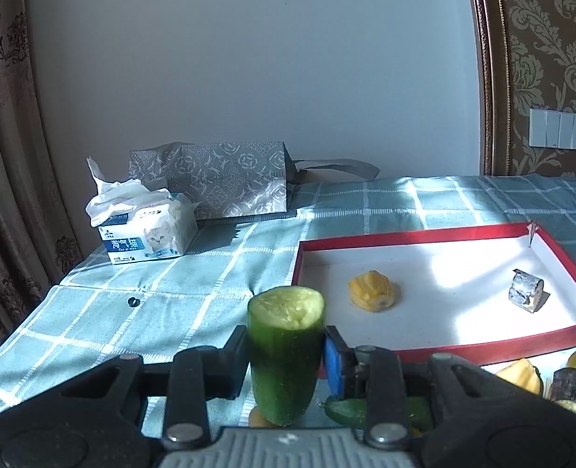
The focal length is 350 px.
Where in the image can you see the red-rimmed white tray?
(452, 349)

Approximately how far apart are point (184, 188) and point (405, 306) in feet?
1.34

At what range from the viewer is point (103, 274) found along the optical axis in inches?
18.74

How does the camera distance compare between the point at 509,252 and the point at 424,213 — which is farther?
the point at 424,213

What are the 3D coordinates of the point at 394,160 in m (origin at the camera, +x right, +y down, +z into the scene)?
(0.254, -0.178, 0.798)

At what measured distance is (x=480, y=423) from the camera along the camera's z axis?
0.06m

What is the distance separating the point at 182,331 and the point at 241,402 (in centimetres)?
12.1

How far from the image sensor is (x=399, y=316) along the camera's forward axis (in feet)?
1.04

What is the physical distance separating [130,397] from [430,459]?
70 millimetres

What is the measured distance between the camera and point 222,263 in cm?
46.2

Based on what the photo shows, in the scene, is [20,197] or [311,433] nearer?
[311,433]

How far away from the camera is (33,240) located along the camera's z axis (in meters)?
0.82

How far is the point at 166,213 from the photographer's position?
1.531 ft

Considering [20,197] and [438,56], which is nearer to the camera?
[438,56]

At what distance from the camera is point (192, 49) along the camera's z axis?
75.8 cm

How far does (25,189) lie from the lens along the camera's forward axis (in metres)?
0.79

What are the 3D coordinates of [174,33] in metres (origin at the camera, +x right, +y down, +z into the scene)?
(-0.284, -0.509, 0.741)

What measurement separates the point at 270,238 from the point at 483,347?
338mm
